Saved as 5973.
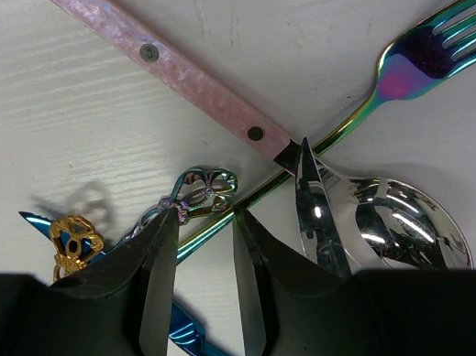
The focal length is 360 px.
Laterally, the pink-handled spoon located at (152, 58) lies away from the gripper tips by 0.7 in to the left.
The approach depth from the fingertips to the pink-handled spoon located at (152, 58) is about 1.2 in.
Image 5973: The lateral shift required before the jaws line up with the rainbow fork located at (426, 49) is 2.9 in to the right.
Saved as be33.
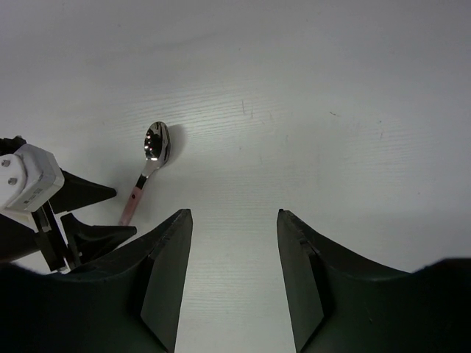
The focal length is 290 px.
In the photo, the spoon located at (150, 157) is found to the left of the gripper.
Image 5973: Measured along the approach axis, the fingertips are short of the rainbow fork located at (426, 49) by 1.0 in.
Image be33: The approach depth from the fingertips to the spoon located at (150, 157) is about 6.6 in.
